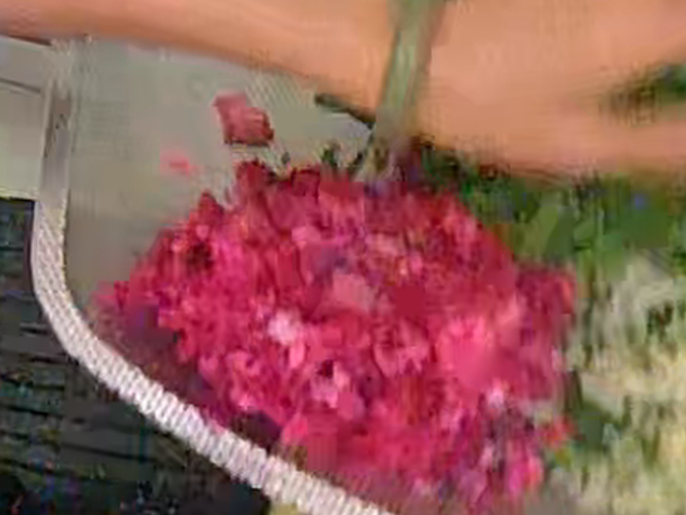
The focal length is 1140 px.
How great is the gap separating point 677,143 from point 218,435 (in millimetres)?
205

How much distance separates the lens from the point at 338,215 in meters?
0.48

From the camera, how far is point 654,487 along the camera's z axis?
1.587 feet

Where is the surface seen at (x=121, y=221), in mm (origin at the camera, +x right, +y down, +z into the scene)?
(-105, -18, 535)

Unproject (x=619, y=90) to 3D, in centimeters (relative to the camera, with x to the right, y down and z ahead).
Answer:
(9.5, -5.8, 39.3)

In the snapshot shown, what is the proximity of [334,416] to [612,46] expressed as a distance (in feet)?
0.59

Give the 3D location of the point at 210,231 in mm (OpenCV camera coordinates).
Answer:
(-58, -12, 498)

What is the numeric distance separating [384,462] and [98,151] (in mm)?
195

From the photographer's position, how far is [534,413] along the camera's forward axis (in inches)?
19.24

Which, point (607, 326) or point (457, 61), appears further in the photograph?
point (607, 326)

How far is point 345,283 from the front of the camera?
18.06 inches

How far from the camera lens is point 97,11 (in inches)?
16.19

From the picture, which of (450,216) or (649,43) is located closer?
(649,43)

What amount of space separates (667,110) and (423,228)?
125 mm

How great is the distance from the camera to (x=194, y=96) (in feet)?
1.75

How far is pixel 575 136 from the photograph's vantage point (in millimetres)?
408

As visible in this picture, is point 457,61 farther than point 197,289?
No

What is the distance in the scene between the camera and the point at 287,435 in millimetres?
463

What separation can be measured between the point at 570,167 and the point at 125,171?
0.22 metres

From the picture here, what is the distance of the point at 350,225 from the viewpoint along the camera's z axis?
1.562 feet

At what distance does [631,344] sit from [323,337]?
0.13m
